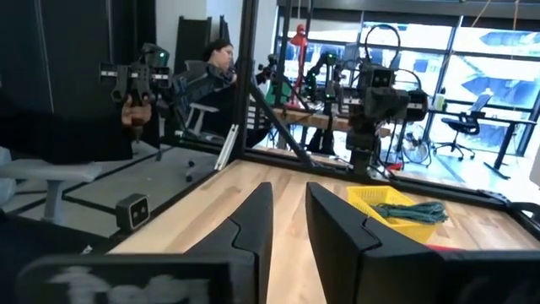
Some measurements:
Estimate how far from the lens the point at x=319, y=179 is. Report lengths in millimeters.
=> around 759 mm
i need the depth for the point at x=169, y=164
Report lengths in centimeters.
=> around 304.7 cm
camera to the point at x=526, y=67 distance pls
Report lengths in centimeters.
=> around 395.8 cm
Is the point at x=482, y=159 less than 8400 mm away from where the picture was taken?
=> yes
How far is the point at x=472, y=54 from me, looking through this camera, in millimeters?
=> around 4234 mm
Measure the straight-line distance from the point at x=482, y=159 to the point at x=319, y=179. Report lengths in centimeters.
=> around 466.2 cm
